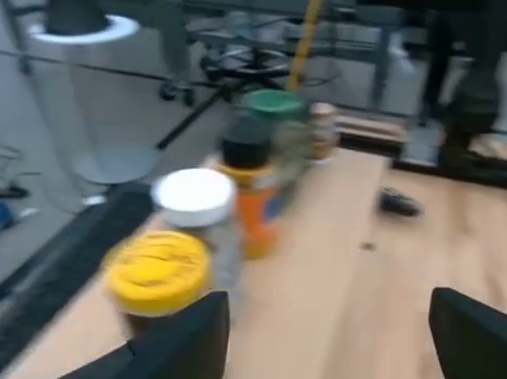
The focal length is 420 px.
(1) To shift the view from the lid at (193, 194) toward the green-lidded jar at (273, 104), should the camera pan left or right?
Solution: right
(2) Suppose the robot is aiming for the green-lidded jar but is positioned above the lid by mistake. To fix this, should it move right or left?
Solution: right
